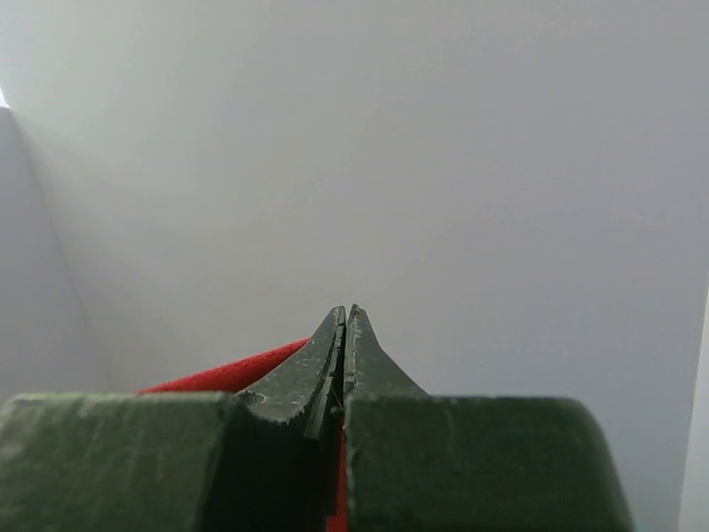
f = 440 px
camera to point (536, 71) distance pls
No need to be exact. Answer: 570 millimeters.
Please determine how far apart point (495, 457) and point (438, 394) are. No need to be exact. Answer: 798 millimeters.
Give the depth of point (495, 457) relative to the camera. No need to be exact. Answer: 31 millimeters.
